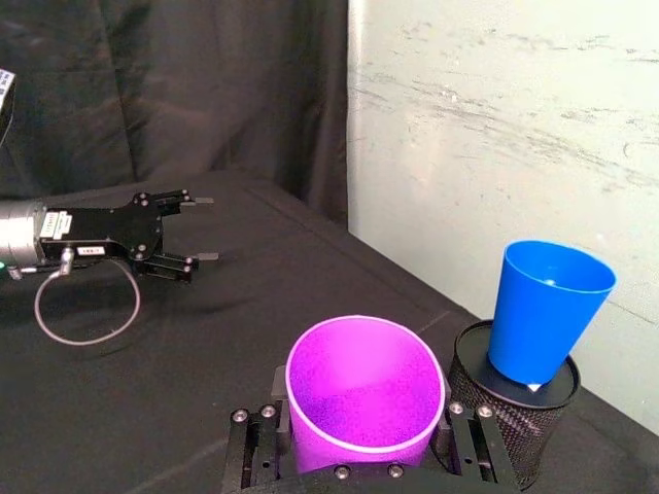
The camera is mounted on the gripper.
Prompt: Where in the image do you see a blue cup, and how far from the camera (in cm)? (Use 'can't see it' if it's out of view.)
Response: <546, 310>, 23.1 cm

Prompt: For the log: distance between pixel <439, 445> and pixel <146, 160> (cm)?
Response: About 81.4 cm.

